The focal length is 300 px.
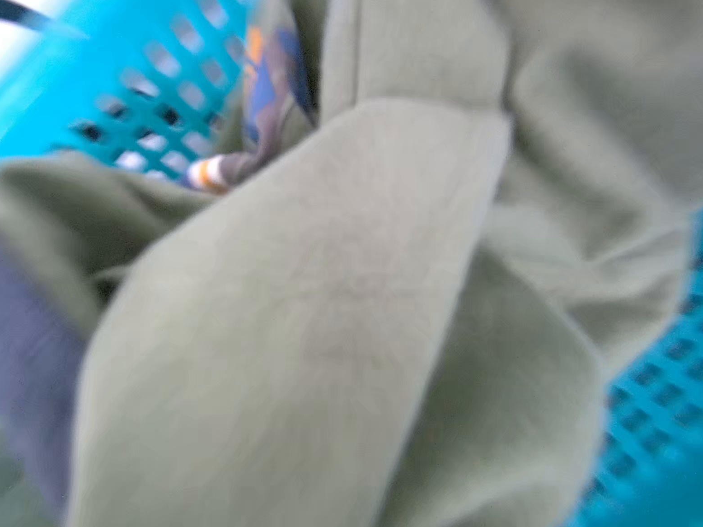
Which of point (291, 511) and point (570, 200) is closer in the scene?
point (291, 511)

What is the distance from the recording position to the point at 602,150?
0.241 ft

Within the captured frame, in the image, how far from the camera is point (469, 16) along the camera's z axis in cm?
7.0

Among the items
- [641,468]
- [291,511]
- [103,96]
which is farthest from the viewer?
[641,468]

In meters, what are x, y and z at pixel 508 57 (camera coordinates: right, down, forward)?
(0.034, -0.042, 0.072)

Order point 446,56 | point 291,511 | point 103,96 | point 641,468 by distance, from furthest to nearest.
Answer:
1. point 641,468
2. point 103,96
3. point 446,56
4. point 291,511

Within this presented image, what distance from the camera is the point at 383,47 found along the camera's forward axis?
7.2cm

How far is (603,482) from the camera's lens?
0.14 m

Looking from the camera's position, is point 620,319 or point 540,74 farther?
point 620,319

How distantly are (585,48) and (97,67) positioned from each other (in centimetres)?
13.6

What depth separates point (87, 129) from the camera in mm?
100

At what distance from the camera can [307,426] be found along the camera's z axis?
0.05 m

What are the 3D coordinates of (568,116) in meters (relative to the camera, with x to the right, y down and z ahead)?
(0.046, -0.030, 0.072)

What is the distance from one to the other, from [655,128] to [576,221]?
2.1 cm

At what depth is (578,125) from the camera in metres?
0.07

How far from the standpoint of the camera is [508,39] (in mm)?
71

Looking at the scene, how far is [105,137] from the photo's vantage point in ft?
0.34

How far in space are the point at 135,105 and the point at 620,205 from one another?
15.0 cm

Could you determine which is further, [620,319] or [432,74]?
[620,319]

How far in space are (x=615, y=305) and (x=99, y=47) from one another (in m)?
0.18

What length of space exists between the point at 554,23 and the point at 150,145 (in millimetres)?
130

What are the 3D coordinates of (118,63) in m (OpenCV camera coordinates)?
(-0.080, -0.064, 0.095)

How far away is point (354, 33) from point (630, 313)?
11.1 cm
